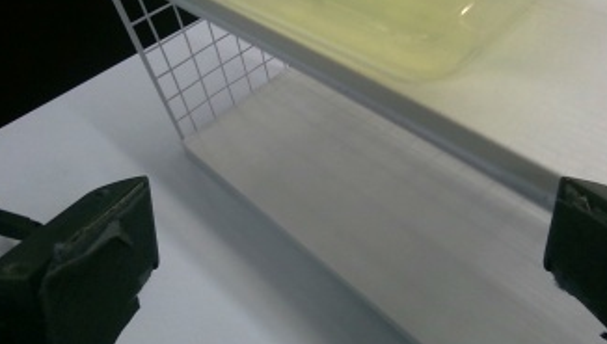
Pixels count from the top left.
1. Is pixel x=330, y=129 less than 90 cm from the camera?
Yes.
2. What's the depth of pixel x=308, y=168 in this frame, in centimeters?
36.0 cm.
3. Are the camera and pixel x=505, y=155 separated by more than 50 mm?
Yes.
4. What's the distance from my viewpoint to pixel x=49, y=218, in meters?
0.380 m.
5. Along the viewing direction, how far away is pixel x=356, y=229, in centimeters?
31.5 cm.
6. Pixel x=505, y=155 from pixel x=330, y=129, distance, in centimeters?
27.7 cm.
